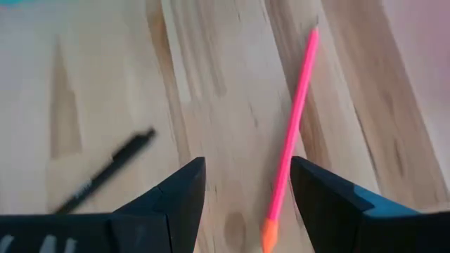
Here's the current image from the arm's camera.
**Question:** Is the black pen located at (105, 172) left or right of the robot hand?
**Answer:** left

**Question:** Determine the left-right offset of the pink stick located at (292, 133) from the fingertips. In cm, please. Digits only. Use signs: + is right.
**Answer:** 3.7

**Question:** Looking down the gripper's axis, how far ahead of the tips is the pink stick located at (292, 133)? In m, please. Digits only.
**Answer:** 0.064

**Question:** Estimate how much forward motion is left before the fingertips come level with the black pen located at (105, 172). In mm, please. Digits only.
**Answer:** 67

